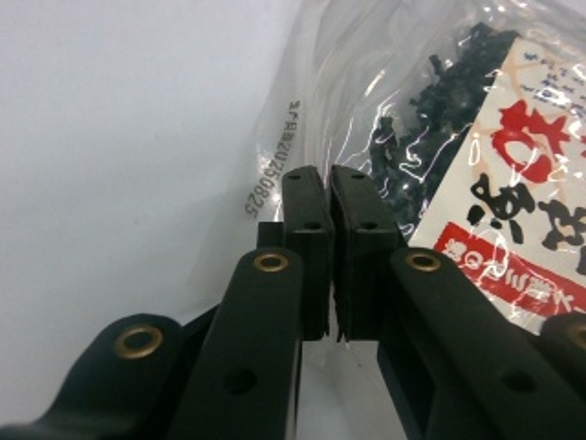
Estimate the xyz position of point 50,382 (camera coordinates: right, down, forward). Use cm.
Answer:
(-5.4, 3.6, 8.8)

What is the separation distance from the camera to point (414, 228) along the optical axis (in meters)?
0.10

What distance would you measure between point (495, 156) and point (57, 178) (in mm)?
119

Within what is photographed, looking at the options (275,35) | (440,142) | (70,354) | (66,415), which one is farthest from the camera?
(275,35)

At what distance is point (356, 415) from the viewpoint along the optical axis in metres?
0.09

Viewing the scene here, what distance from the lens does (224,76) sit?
129mm

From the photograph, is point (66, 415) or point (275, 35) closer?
point (66, 415)

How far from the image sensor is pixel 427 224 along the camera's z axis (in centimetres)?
9.9

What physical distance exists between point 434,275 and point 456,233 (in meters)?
0.03

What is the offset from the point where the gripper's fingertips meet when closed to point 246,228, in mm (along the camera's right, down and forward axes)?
(-18, 7, 0)

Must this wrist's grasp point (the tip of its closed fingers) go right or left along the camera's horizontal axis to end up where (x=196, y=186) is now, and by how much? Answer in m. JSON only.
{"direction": "left", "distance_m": 0.033}

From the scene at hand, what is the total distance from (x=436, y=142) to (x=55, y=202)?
0.342 ft

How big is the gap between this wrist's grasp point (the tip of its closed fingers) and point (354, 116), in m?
0.03

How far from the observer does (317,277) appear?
8.4 centimetres

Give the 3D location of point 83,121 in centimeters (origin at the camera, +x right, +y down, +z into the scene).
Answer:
(-6.0, -2.8, 11.4)

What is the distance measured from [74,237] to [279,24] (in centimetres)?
9.7

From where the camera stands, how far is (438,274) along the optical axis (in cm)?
7.3

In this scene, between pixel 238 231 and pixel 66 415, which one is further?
pixel 238 231

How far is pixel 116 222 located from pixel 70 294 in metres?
0.02

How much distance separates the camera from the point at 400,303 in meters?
0.07

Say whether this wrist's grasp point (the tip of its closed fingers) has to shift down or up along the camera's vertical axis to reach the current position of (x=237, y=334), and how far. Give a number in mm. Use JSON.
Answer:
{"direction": "down", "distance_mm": 21}

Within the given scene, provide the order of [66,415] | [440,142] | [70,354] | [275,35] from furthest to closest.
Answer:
[275,35] → [440,142] → [70,354] → [66,415]

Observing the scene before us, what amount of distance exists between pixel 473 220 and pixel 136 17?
123mm

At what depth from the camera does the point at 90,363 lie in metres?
0.06

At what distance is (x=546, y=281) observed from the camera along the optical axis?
0.10 m

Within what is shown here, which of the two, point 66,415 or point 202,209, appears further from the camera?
point 202,209

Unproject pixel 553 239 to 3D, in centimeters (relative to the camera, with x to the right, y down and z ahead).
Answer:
(6.7, 0.5, 10.0)
